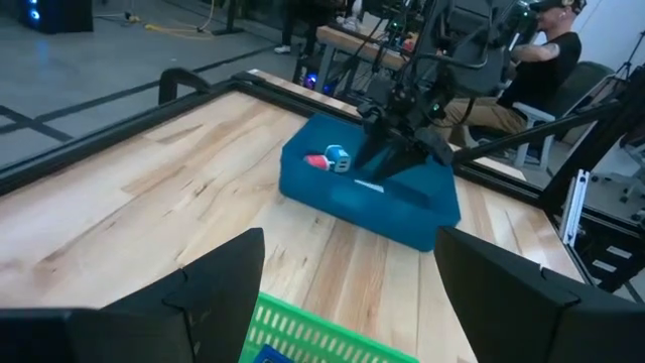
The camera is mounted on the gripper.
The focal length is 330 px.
[INFO] end effector approach offset of the green tray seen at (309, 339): 11.0cm
[INFO] fingertip line-up move for the green tray: 2.3cm to the left, 15.5cm down
[INFO] depth to the blue bin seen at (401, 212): 43.9cm
[INFO] sideways offset of the blue bin from fingertips: 9.2cm to the right
